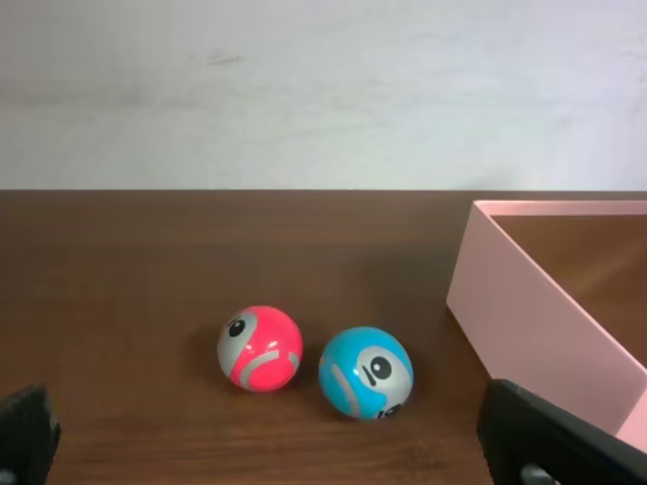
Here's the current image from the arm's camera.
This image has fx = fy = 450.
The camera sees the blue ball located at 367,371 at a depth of 0.266 m.
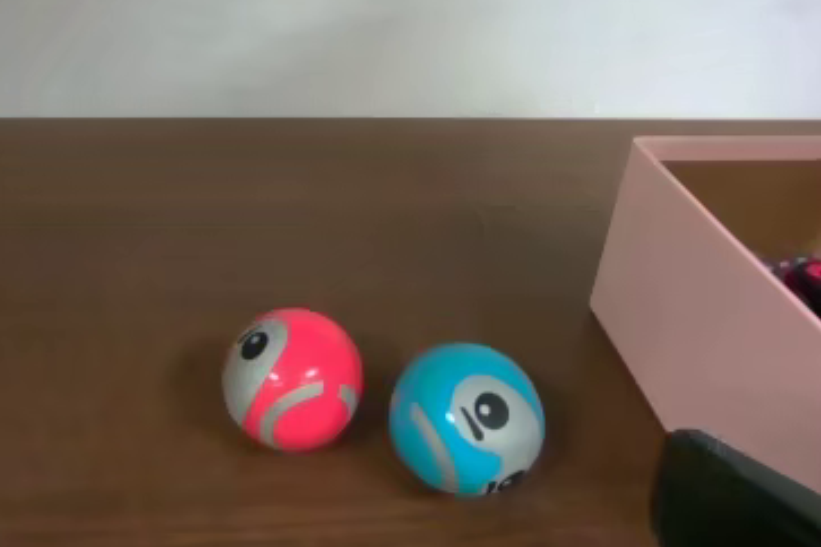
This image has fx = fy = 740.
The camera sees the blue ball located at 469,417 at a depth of 0.267 m.
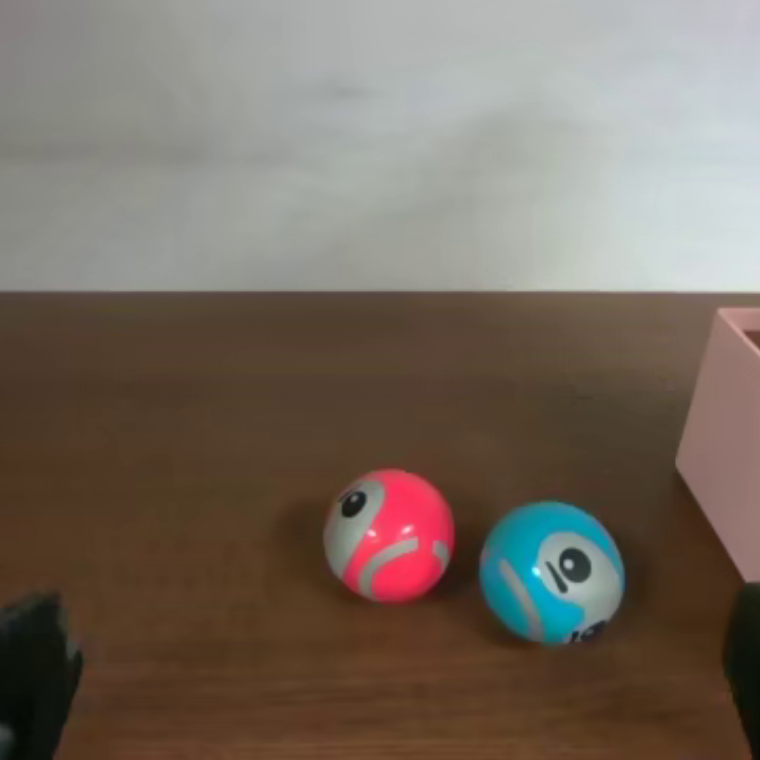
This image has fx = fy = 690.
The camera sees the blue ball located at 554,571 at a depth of 0.266 m.
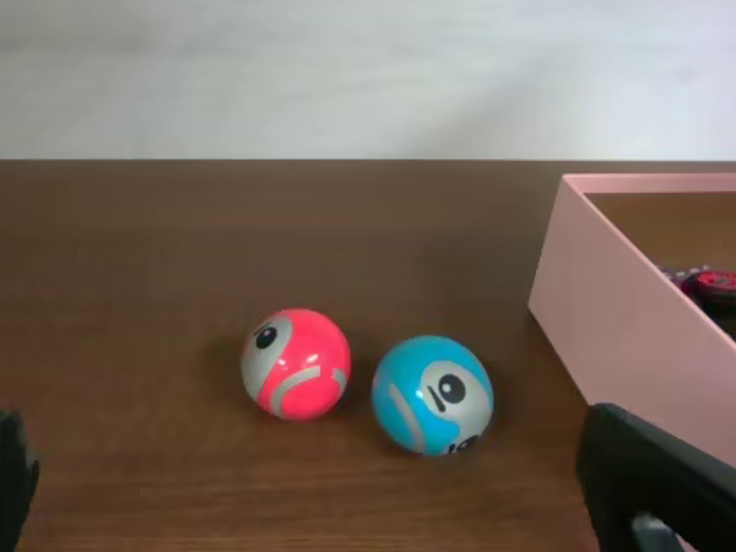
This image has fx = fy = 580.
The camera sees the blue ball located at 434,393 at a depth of 0.267 m.
